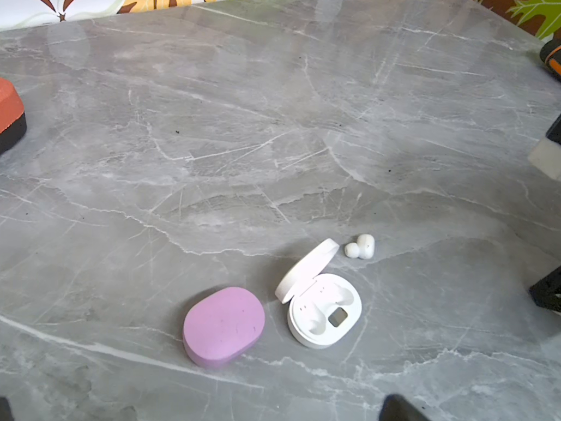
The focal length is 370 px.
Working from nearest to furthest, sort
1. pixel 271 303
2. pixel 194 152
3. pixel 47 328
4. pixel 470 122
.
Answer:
1. pixel 47 328
2. pixel 271 303
3. pixel 194 152
4. pixel 470 122

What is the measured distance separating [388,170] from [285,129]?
4.49 inches

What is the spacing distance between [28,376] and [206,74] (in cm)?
36.6

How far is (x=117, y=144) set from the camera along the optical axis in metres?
0.351

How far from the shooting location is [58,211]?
28.9 centimetres

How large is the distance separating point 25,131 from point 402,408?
0.392 metres

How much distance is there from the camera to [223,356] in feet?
0.770

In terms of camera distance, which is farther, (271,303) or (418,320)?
(418,320)

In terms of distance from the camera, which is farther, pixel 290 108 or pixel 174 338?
pixel 290 108

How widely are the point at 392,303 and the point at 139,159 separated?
0.841 ft

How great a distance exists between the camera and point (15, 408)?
201 millimetres

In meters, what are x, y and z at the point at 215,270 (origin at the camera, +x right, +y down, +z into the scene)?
(-0.055, 0.046, 0.297)

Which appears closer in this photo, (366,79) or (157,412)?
(157,412)

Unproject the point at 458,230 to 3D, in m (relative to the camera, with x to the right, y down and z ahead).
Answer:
(0.157, 0.018, 0.390)

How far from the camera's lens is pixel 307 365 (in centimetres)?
27.3

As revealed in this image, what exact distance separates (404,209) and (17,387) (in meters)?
0.354

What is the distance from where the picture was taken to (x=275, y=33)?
55.2 centimetres

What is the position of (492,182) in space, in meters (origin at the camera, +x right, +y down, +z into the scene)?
(0.210, -0.027, 0.443)

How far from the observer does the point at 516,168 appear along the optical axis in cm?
46.7

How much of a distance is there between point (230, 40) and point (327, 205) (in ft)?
0.949

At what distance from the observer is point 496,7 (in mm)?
783

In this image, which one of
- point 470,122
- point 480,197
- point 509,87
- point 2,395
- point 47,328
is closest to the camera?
point 2,395

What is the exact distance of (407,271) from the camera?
346mm
